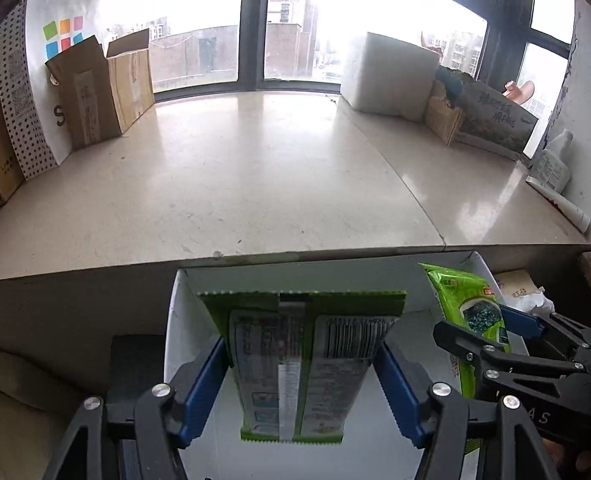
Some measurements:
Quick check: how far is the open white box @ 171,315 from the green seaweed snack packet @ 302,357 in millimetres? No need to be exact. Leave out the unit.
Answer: 105
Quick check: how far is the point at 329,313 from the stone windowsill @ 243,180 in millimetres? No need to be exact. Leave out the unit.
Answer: 202
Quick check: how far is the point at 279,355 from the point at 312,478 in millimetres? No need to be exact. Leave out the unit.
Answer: 187
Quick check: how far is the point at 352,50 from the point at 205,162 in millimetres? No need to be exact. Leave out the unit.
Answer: 417
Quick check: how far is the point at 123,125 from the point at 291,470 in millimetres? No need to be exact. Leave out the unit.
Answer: 572
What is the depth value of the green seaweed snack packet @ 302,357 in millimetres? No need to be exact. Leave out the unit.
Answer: 98
